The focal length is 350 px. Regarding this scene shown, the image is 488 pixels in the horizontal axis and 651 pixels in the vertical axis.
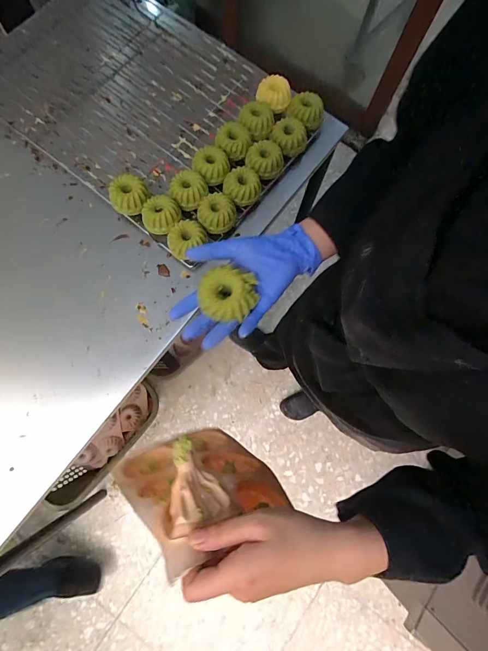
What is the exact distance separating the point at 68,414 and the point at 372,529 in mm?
471

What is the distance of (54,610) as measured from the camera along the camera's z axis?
1.083 m

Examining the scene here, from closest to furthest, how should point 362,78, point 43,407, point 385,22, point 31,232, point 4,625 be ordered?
1. point 43,407
2. point 31,232
3. point 4,625
4. point 385,22
5. point 362,78

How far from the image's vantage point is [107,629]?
3.610 feet

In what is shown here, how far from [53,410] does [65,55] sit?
2.171 feet

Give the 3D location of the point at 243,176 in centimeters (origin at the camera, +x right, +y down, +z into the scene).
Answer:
(0.0, -26.0, 60.6)

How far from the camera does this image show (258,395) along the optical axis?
127.1cm

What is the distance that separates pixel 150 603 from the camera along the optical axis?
3.638 feet

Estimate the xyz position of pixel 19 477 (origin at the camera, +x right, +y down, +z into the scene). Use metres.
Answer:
(-0.338, 0.229, 0.523)

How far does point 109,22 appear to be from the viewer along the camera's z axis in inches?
27.96

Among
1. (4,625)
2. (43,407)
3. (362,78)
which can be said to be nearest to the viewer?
(43,407)

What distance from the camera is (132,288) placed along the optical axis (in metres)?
0.606

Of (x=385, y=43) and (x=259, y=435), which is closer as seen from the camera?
(x=259, y=435)

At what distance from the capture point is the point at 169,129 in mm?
661

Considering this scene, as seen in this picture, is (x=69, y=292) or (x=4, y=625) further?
(x=4, y=625)

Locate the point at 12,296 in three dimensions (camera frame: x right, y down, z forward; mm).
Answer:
(-386, -48, 577)

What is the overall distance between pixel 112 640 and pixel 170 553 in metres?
1.211

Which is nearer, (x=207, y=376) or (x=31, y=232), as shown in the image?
(x=31, y=232)

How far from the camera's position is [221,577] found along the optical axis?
249 millimetres

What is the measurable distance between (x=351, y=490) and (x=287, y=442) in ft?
0.916

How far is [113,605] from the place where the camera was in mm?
1120

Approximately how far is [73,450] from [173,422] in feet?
2.471

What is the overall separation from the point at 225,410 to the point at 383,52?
5.778 feet
